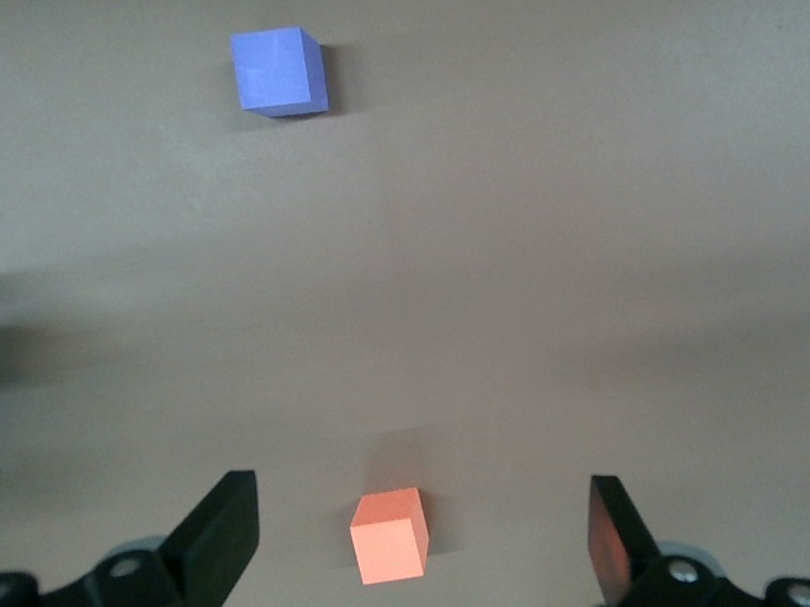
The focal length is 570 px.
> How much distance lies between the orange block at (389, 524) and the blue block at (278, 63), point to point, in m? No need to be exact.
0.43m.
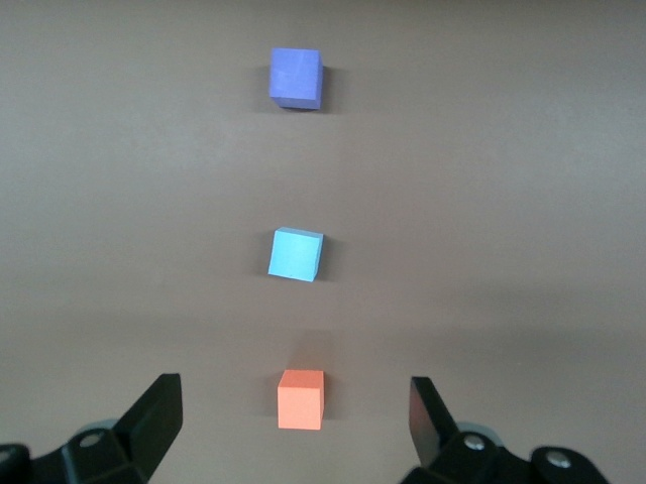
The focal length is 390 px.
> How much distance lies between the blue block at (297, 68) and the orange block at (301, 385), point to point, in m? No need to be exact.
0.43m.
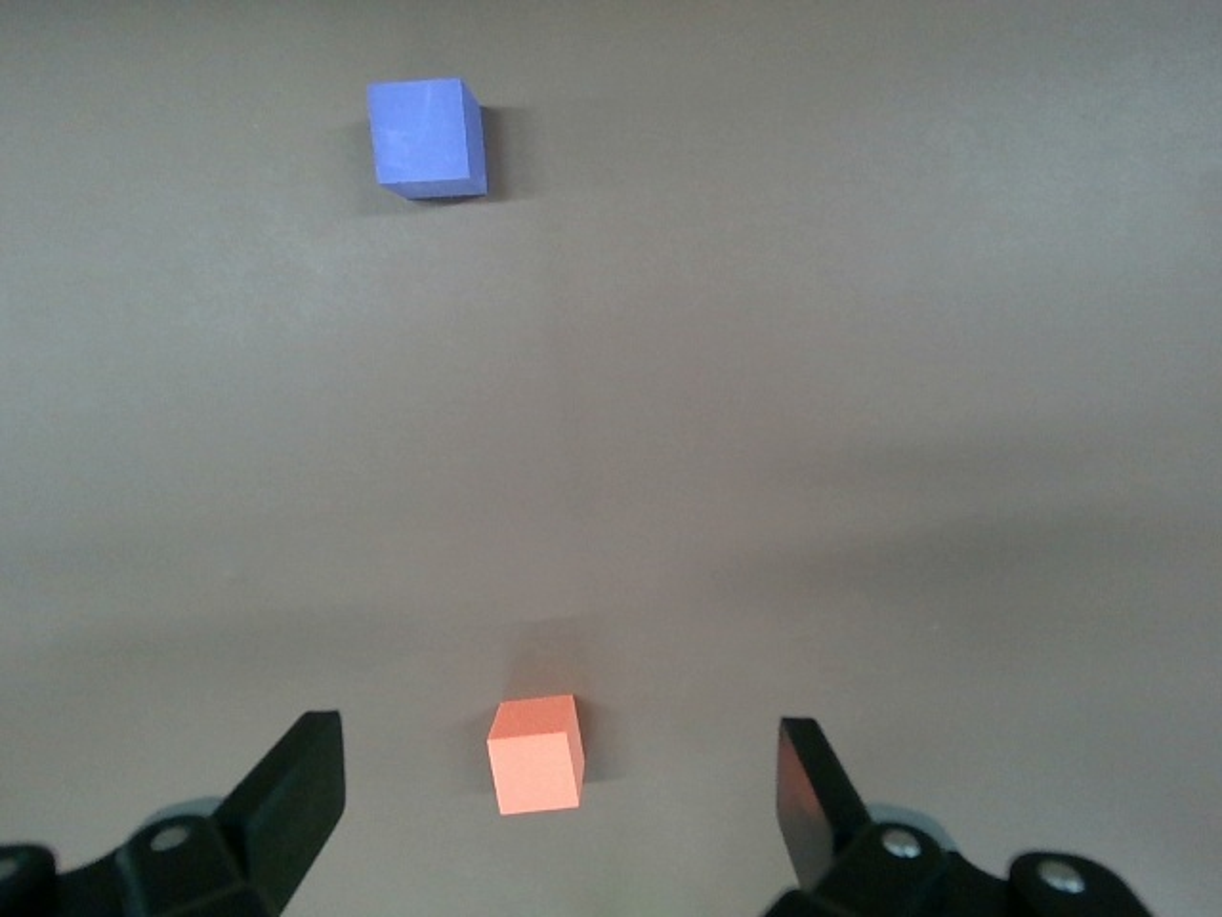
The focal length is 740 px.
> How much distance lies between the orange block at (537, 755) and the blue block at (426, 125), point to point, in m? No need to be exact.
0.44m.
